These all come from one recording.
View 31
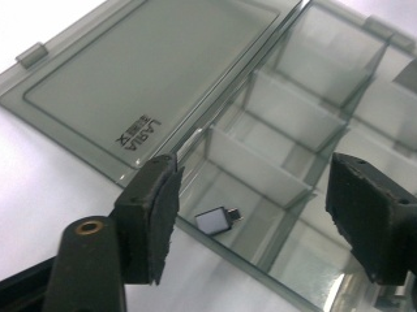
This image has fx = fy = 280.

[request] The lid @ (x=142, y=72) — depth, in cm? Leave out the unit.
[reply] 20.9
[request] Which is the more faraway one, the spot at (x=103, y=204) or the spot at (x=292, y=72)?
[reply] spot at (x=292, y=72)
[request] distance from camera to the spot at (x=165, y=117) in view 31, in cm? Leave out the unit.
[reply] 19.0
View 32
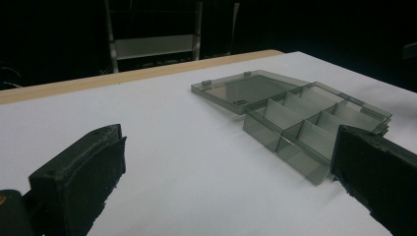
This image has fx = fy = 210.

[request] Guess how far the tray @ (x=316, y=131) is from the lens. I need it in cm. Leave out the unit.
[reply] 27.2
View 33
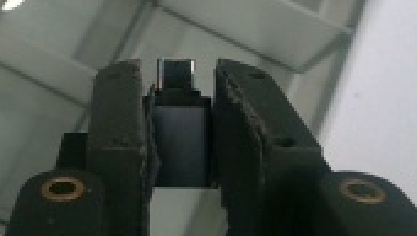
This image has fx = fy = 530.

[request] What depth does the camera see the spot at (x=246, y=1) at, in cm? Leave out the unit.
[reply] 17.4
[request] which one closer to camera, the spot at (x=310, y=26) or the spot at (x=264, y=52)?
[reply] spot at (x=310, y=26)
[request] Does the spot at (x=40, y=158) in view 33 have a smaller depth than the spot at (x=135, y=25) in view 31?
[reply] yep
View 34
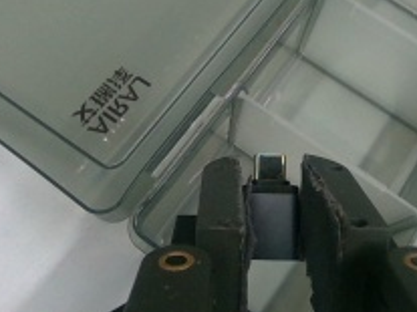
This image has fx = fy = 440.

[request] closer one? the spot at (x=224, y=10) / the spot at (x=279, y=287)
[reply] spot at (x=279, y=287)
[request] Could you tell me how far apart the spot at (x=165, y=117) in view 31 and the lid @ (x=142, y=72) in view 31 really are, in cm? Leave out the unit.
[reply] 4.5
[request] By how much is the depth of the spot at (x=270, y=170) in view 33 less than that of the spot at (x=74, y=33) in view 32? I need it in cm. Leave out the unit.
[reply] 111.1
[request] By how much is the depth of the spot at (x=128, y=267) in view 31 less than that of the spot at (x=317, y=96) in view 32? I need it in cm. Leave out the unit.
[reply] 28.3
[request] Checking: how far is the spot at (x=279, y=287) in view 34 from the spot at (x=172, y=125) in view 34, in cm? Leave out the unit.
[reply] 6.6
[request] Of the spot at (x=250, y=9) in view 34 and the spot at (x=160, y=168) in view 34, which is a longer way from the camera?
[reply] spot at (x=250, y=9) in view 34
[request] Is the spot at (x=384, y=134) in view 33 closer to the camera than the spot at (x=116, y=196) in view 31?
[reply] nope
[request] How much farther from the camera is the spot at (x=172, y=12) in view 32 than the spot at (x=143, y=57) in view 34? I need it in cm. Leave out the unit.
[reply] 161.4
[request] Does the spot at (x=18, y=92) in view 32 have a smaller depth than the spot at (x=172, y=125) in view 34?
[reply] nope
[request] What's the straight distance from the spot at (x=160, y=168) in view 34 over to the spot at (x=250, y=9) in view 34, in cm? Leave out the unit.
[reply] 9.0
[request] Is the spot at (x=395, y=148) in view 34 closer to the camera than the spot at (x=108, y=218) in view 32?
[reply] yep
